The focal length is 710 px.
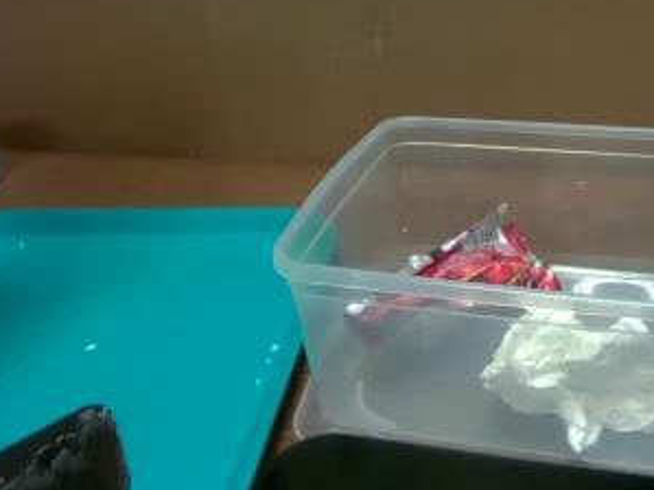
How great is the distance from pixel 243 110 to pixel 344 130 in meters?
0.095

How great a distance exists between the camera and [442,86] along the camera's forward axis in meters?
0.594

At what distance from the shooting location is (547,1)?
0.529m

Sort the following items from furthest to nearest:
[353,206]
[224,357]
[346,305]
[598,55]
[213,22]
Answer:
1. [213,22]
2. [598,55]
3. [224,357]
4. [353,206]
5. [346,305]

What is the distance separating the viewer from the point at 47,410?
0.403 m

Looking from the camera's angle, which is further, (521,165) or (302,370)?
(521,165)

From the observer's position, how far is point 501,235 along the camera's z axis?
1.385 feet

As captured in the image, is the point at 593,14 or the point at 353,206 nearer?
the point at 353,206

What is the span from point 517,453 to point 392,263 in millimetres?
165

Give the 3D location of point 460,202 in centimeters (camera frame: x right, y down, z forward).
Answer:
(8.6, -2.7, 45.1)

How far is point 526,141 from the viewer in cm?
42.1

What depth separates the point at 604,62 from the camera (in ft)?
1.766

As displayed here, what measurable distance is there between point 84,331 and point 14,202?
0.243 meters

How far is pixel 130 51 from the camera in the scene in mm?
673

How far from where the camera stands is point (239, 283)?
49.1 cm

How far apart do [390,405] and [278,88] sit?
38.3 cm

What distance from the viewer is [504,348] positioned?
293 mm

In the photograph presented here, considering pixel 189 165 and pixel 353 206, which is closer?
pixel 353 206

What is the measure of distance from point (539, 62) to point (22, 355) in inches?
16.43

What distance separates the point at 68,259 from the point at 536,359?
1.223ft

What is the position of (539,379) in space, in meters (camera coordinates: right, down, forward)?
(0.090, 0.057, 0.296)

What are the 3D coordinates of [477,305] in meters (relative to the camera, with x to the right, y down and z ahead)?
(0.061, 0.024, 0.285)

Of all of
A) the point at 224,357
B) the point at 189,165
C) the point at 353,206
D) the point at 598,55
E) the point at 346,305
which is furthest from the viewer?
the point at 189,165
